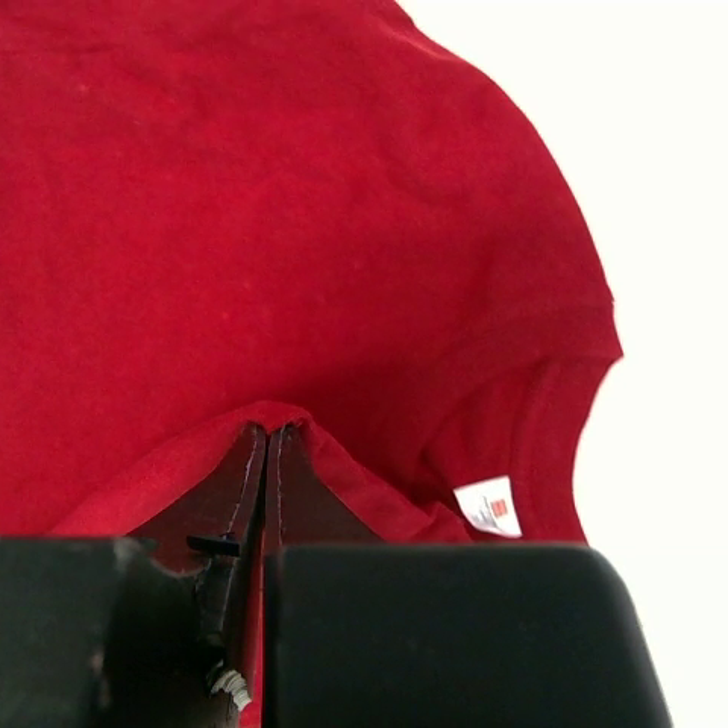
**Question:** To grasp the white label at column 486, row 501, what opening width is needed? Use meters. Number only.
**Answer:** 0.021

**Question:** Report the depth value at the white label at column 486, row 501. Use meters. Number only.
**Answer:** 0.252

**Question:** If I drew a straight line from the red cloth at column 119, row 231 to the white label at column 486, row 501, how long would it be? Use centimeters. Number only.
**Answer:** 19.1

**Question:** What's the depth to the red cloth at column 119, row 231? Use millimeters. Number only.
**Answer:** 244

